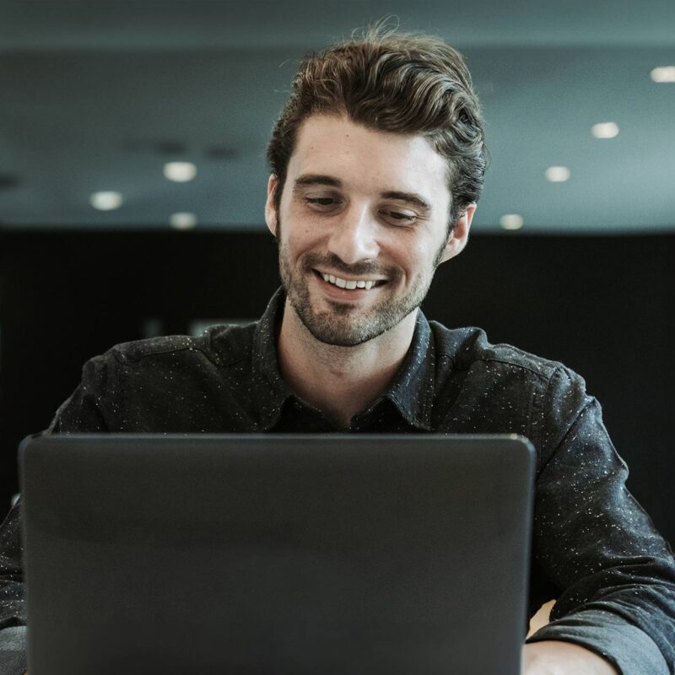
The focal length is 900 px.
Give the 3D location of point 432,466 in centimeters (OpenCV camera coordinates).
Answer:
(7, 10, 68)

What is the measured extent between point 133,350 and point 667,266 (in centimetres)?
262

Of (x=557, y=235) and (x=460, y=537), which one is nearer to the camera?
(x=460, y=537)

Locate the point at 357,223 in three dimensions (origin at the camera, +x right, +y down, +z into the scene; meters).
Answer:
(0.03, -0.17, 1.32)

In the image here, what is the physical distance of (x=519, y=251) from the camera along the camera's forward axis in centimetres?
351

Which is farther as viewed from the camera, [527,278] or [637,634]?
[527,278]

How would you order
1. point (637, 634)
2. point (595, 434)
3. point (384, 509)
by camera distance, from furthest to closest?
point (595, 434) → point (637, 634) → point (384, 509)

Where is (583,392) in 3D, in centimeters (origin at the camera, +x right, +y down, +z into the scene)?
(39, 9, 143)

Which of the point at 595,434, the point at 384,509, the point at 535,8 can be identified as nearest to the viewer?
the point at 384,509

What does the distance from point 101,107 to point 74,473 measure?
308 cm

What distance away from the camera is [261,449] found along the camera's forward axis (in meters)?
0.68

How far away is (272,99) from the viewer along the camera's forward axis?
3.51 metres

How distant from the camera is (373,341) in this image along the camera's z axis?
143 centimetres

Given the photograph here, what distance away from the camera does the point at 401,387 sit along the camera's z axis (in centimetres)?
140

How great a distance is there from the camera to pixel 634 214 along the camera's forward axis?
11.6 ft

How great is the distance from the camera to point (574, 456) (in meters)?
1.34

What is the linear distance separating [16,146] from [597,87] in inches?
90.2

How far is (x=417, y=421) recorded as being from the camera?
1.39 meters

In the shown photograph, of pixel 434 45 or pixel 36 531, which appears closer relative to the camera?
pixel 36 531

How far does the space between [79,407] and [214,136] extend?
7.52ft

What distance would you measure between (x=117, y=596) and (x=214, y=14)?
3.10 metres

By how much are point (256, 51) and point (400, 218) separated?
235cm

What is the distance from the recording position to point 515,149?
11.5 feet
